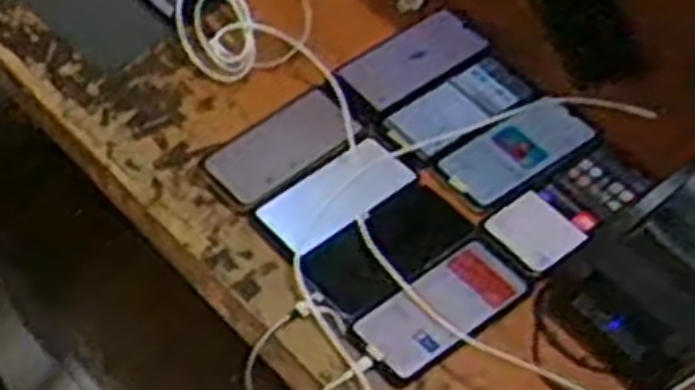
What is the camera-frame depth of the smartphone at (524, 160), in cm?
109.3
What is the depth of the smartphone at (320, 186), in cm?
106.3
